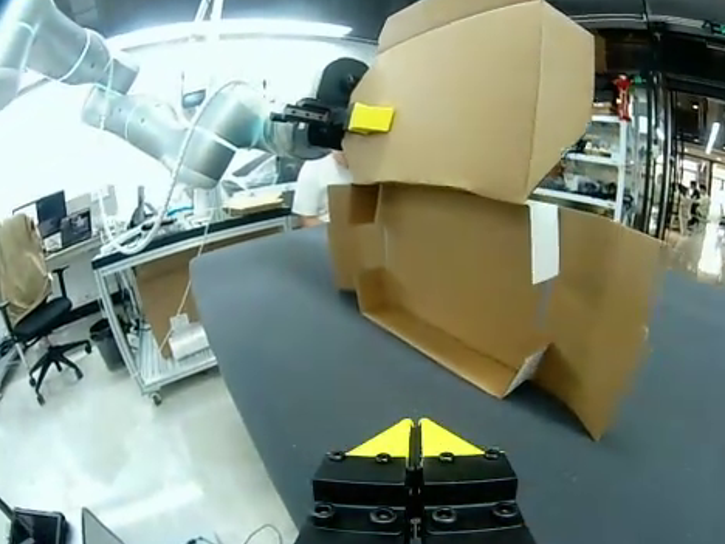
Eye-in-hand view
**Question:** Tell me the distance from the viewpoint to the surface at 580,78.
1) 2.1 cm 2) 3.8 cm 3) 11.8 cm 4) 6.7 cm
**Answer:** 3

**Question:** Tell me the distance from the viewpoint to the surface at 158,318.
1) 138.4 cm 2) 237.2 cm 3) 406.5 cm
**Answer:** 1

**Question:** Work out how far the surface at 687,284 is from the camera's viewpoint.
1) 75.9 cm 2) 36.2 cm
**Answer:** 2

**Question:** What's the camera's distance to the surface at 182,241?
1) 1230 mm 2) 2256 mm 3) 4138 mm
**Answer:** 1

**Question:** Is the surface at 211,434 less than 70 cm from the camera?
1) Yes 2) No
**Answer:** 2

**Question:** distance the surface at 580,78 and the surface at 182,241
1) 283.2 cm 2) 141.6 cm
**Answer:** 2

